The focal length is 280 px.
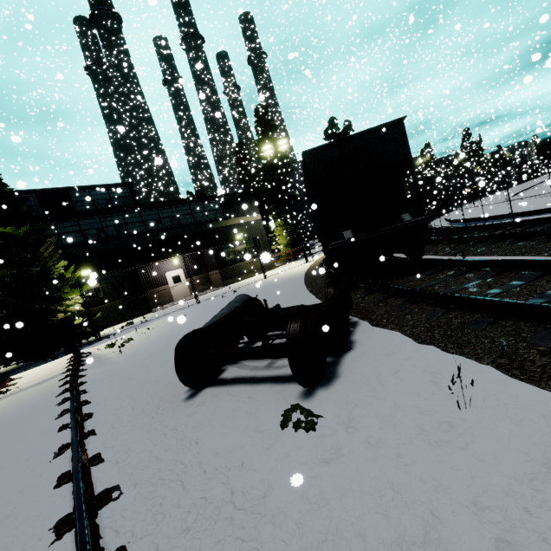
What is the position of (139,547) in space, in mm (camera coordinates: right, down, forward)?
(-1000, 2000, 2040)

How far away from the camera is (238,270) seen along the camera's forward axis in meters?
24.7

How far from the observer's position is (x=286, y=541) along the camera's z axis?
1887 millimetres

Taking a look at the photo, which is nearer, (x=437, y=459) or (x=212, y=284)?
(x=437, y=459)

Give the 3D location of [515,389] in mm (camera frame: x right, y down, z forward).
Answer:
(2300, 1091, 2656)

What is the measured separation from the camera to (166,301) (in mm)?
22618

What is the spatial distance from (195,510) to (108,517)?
79 cm

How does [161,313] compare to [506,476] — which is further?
[161,313]

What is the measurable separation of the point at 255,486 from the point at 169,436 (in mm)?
1647

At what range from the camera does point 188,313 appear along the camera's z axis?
14.3m

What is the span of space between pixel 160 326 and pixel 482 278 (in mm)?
12090

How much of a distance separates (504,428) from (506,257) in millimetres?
6810

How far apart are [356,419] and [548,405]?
163 cm

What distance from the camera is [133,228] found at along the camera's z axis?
65.4 ft

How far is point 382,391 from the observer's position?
10.6ft

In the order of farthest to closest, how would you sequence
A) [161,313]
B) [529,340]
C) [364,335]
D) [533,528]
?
[161,313], [364,335], [529,340], [533,528]

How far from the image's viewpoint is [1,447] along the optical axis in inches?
176

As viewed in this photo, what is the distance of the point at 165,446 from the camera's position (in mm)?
3298

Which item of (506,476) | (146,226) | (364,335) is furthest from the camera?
(146,226)

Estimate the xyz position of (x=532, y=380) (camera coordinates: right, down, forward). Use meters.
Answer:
(2.50, 1.03, 2.70)

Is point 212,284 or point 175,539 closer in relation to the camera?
point 175,539

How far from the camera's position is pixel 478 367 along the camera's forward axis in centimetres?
314

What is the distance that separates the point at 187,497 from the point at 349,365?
2.56 metres
